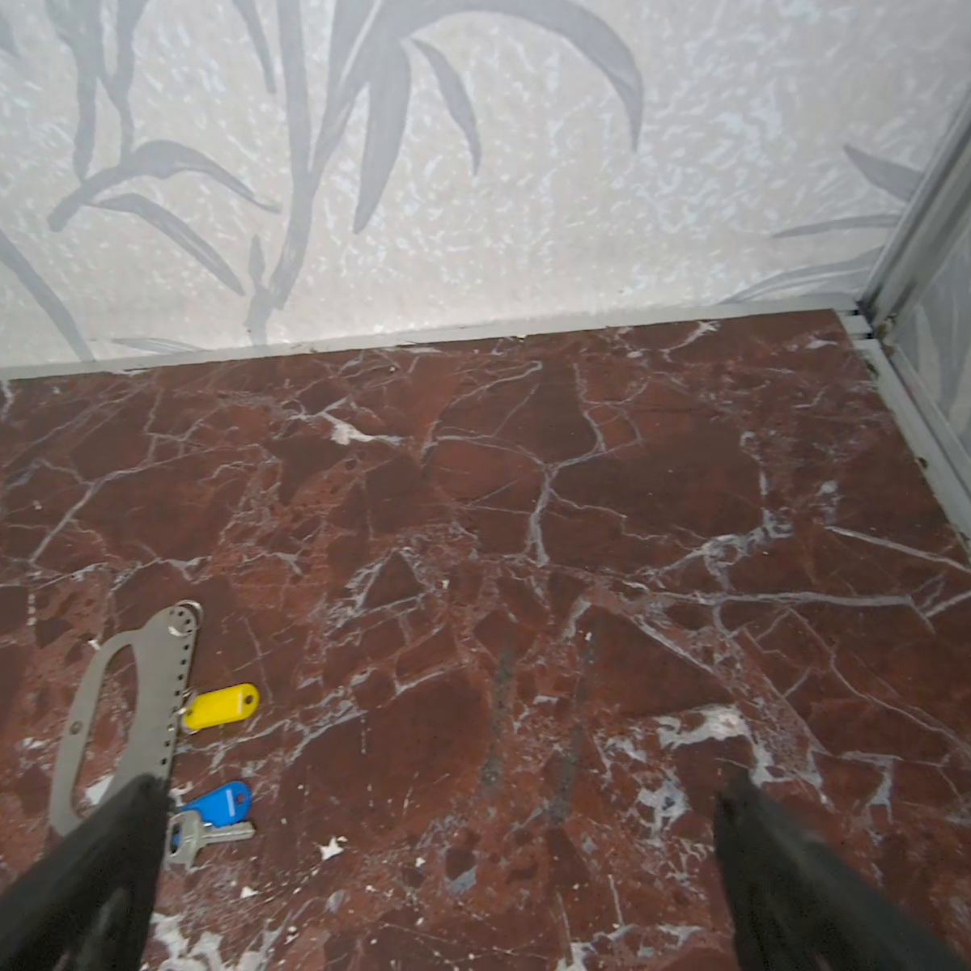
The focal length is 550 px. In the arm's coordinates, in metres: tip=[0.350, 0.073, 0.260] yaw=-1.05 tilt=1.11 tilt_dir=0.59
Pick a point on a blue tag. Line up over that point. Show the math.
Blue tag: at (222, 807)
Going straight down, the gripper lands at: (499, 885)
Gap right in the picture ≈ -0.163 m
Gap up in the picture ≈ 0.040 m
Picture right, in the arm's axes = (cos(yaw), sin(yaw)) = (cos(-1.05), sin(-1.05)) = (0.498, -0.867)
Picture up, in the arm's axes = (-sin(yaw), cos(yaw)) = (0.867, 0.498)
Move = gap right × picture right + gap up × picture up = -0.163 × (0.498, -0.867) + 0.040 × (0.867, 0.498) = (-0.046, 0.161) m
Target = tip + move = (0.350, 0.073) + (-0.046, 0.161) = (0.304, 0.234) m
Length of the move = √((-0.046)² + 0.161²) = 0.167 m
Lined up before the move (within 0.02 m)? 0.167 ≥ 0.02, so no
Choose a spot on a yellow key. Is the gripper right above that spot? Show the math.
Yellow key: at (222, 705)
Going straight down, the gripper lands at: (499, 885)
Gap right in the picture ≈ -0.173 m
Gap up in the picture ≈ 0.096 m
Picture right, in the arm's axes = (cos(yaw), sin(yaw)) = (cos(-1.05), sin(-1.05)) = (0.498, -0.867)
Picture up, in the arm's axes = (-sin(yaw), cos(yaw)) = (0.867, 0.498)
Move = gap right × picture right + gap up × picture up = -0.173 × (0.498, -0.867) + 0.096 × (0.867, 0.498) = (-0.003, 0.198) m
Target = tip + move = (0.350, 0.073) + (-0.003, 0.198) = (0.347, 0.271) m
Length of the move = √((-0.003)² + 0.198²) = 0.198 m
Lined up (within 0.02 m)? 0.198 ≥ 0.02, so no
